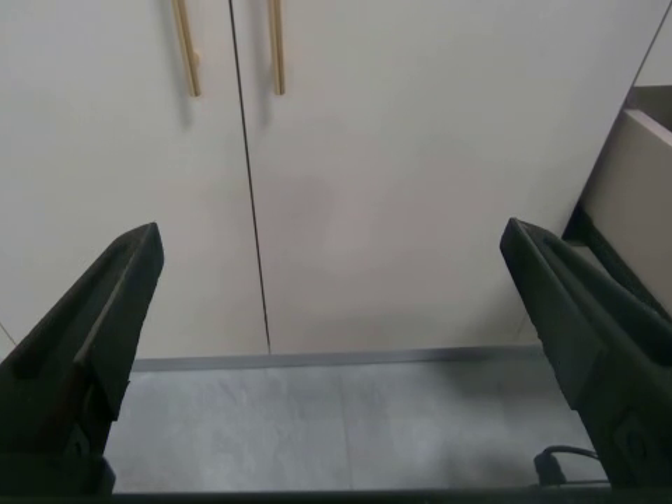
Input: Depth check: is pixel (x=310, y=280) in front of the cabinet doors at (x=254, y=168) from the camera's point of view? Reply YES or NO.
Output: NO
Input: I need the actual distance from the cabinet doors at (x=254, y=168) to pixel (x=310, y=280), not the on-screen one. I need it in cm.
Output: 19.7 cm
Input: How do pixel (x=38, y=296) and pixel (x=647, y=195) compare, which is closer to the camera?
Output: Pixel (x=647, y=195)
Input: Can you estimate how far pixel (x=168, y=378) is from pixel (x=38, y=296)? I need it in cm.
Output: 30.7 cm
